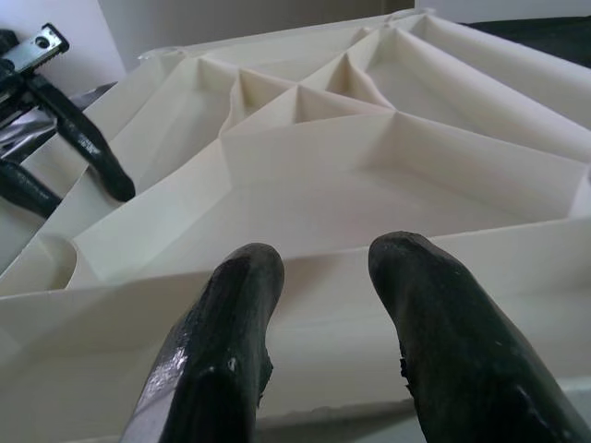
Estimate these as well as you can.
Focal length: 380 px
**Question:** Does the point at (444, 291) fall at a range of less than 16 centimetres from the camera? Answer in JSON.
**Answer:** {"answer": true}

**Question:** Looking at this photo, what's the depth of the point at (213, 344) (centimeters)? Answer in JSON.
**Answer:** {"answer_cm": 6.1}

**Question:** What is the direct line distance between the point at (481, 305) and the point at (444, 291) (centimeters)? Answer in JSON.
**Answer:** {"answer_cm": 0.6}

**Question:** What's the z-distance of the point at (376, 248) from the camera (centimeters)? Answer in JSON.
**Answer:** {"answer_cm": 9.9}

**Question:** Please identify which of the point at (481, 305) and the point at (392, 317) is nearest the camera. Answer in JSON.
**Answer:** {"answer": "point at (481, 305)"}

